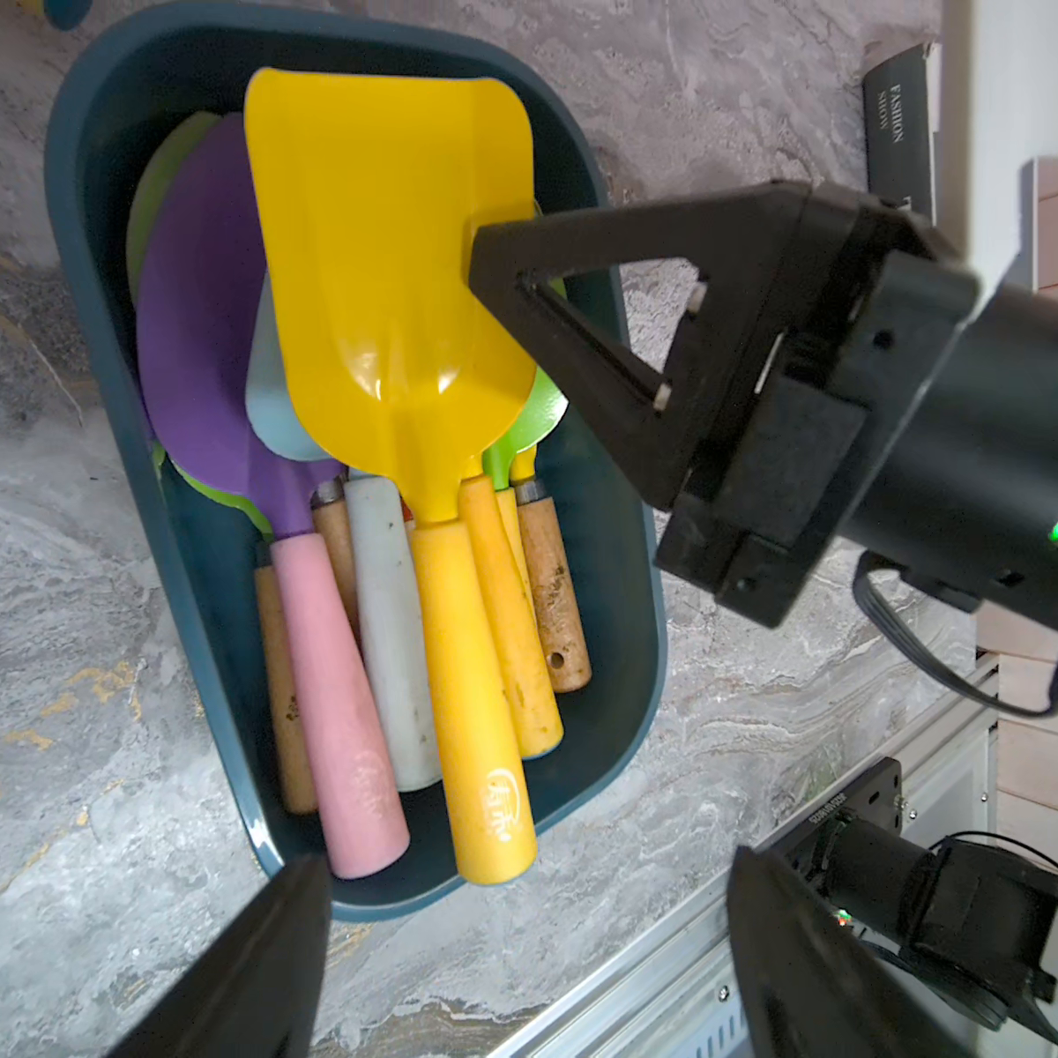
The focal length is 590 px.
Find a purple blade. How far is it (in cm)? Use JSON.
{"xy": [201, 277], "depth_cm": 16.5}
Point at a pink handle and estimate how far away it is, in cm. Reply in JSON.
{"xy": [365, 831], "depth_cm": 18.2}
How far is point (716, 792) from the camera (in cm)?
37.7
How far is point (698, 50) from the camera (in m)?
0.312
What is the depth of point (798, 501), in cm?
11.1
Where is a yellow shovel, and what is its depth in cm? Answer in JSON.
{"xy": [389, 163], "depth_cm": 13.7}
